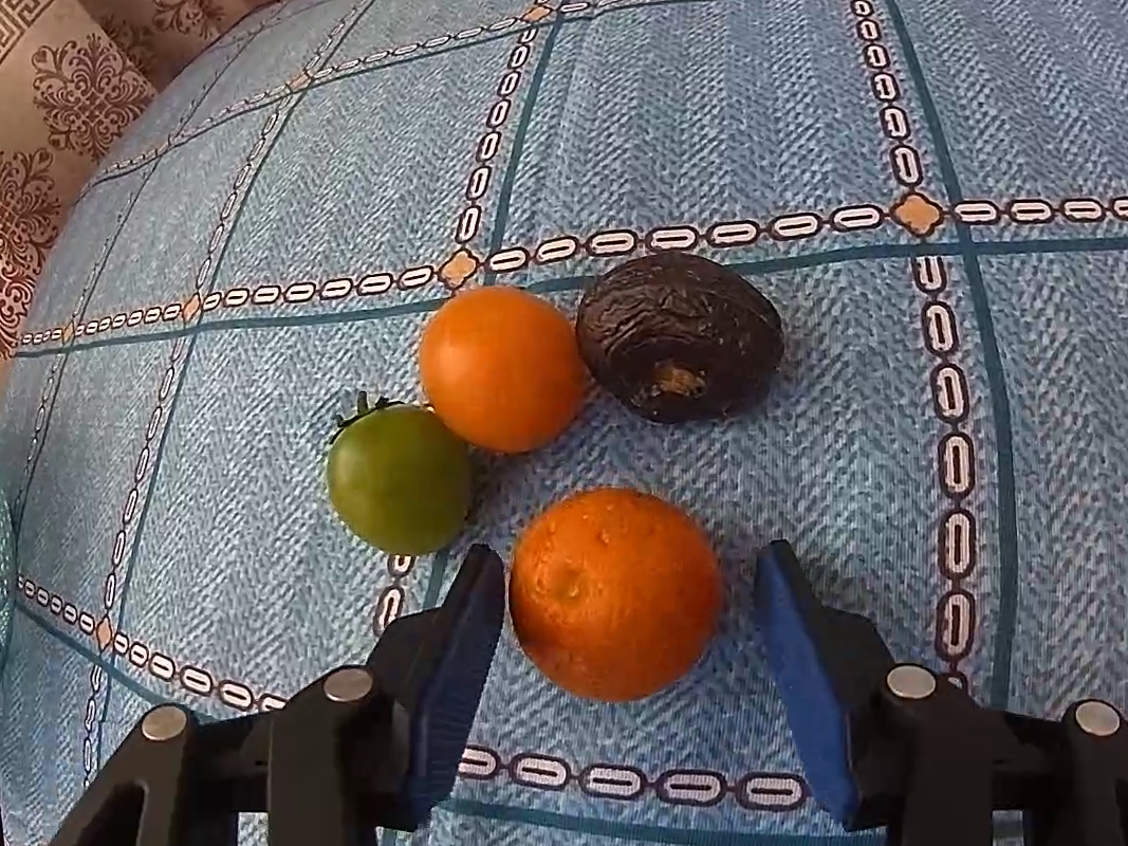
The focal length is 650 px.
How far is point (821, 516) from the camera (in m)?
0.126
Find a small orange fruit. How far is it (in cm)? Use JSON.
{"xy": [614, 574], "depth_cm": 10.4}
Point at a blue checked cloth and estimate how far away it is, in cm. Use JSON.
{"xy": [1102, 221], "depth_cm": 13.1}
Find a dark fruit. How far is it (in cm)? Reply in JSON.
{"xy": [673, 331], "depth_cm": 11.9}
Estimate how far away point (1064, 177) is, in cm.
13.9
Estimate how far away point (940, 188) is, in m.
0.148
